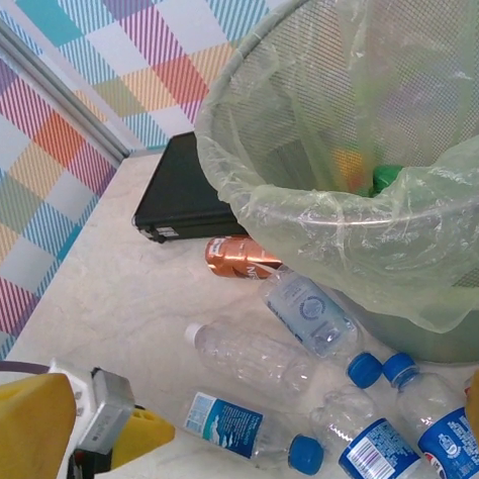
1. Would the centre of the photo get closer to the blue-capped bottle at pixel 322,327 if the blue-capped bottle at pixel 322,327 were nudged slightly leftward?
yes
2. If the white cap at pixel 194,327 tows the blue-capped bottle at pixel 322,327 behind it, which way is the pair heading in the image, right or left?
left
